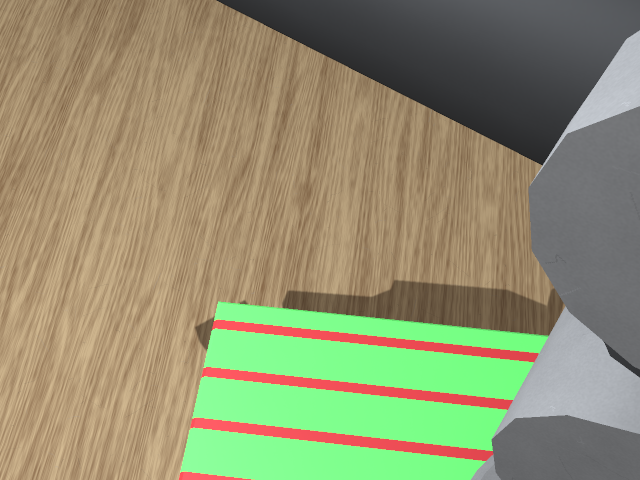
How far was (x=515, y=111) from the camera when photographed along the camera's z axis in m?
0.214

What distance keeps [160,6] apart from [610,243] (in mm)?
1552

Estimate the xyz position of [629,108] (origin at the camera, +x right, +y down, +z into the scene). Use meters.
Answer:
(0.052, -0.022, 0.167)

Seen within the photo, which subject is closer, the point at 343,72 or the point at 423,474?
the point at 423,474

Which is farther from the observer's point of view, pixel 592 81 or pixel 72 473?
pixel 72 473

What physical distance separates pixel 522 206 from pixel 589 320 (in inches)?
47.69

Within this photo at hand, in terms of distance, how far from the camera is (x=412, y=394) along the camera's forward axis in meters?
0.487

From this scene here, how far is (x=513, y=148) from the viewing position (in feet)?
0.745

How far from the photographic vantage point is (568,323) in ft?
0.918

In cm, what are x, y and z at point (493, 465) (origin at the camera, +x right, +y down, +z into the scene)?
(7.5, 9.7, 42.7)

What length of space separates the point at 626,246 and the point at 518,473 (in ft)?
0.378

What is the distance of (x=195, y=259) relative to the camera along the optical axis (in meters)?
1.354

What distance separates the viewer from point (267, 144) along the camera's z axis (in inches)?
58.10

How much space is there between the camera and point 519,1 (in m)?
0.205

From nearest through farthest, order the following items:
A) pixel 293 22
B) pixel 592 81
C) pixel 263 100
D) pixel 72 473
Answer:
1. pixel 592 81
2. pixel 293 22
3. pixel 72 473
4. pixel 263 100

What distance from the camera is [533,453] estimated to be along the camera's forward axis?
0.892ft

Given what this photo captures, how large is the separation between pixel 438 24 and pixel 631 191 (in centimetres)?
6.1

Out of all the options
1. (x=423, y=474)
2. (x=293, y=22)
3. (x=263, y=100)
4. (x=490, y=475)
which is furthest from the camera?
(x=263, y=100)

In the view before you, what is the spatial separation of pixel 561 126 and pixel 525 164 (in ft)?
4.162

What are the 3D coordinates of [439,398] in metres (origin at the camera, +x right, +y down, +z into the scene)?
(0.059, 0.078, 0.485)

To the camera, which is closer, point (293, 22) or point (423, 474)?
point (293, 22)

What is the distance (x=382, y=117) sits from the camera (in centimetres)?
150.6
